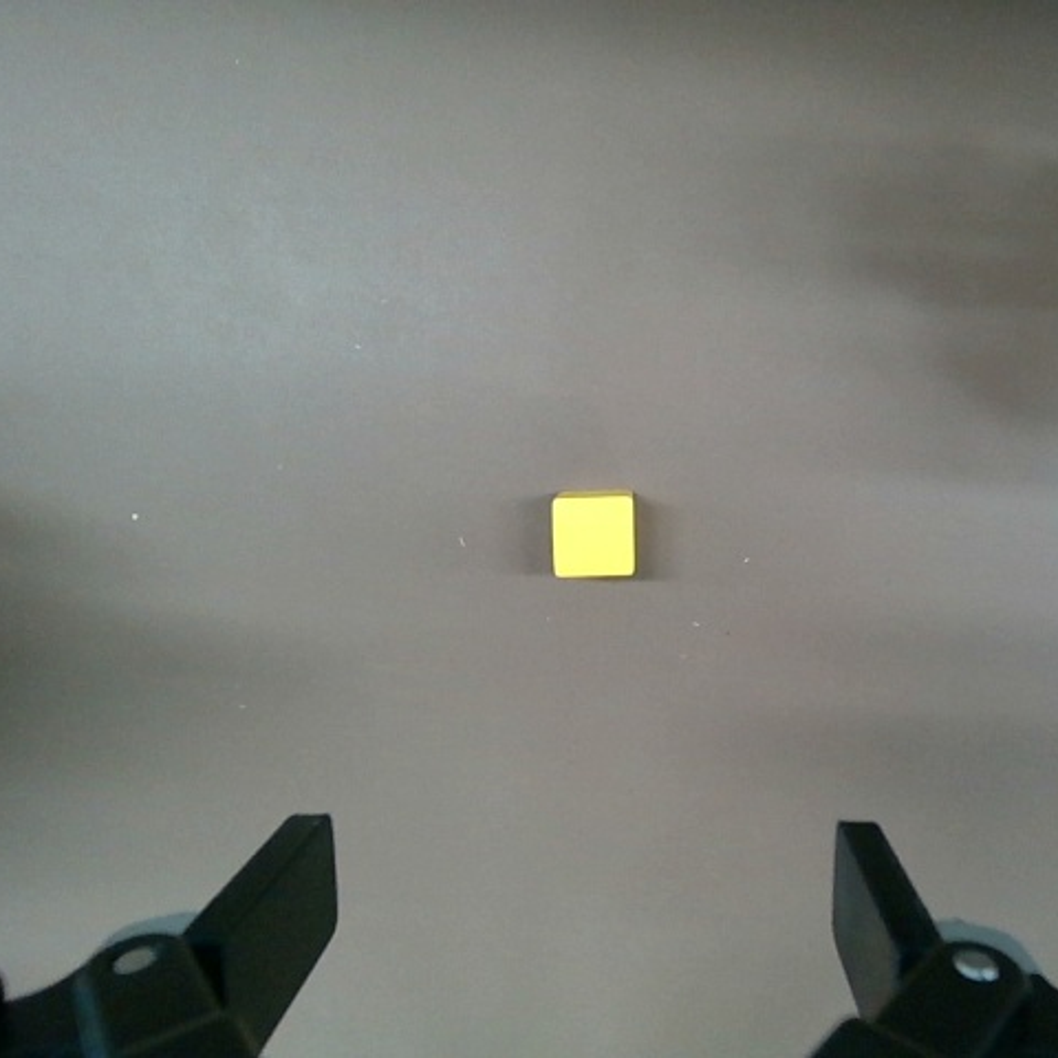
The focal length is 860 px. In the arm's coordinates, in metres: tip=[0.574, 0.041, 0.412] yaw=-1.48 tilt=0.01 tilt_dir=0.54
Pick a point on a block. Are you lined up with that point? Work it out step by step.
Block: at (591, 523)
Going straight down, the gripper lands at: (628, 566)
Gap right in the image ~ -0.022 m
Gap up in the image ~ 0.027 m
Image right, in the arm's axes = (cos(yaw), sin(yaw)) = (cos(-1.48), sin(-1.48)) = (0.091, -0.996)
Image up, in the arm's axes = (-sin(yaw), cos(yaw)) = (0.996, 0.091)
Move = gap right * image right + gap up * image up = -0.022 * (0.091, -0.996) + 0.027 * (0.996, 0.091) = (0.025, 0.024) m
Goal = tip + move = (0.574, 0.041) + (0.025, 0.024) = (0.599, 0.065) m
Length of the move = sqrt(0.025**2 + 0.024**2) = 0.035 m
Lined up (within 0.02 m)? 0.035 >= 0.02, so no
